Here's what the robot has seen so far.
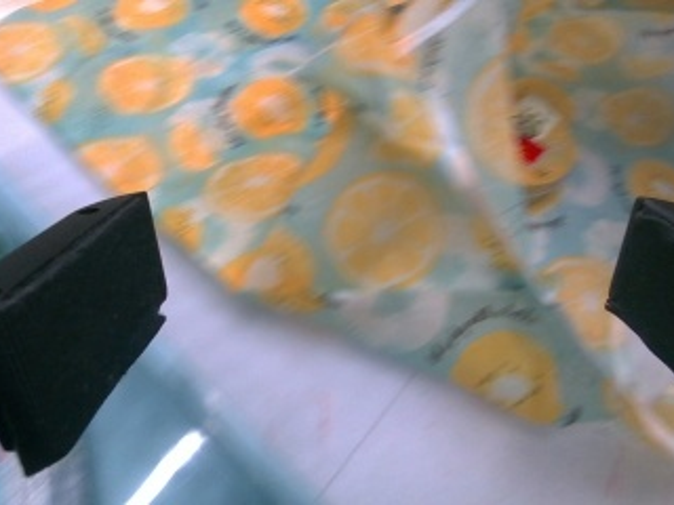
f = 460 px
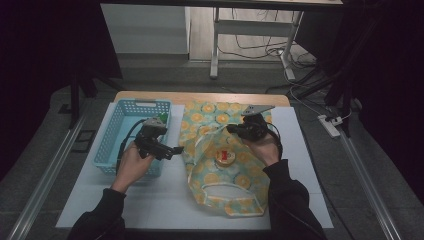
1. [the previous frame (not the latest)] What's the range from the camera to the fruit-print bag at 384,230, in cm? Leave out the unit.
18.8
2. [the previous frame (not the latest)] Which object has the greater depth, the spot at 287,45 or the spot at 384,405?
spot at 287,45
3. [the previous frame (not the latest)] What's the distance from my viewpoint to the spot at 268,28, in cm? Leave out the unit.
30.9
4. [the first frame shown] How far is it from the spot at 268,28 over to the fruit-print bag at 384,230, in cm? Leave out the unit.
19.8
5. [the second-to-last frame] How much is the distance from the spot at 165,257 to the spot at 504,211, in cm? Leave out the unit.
15.9
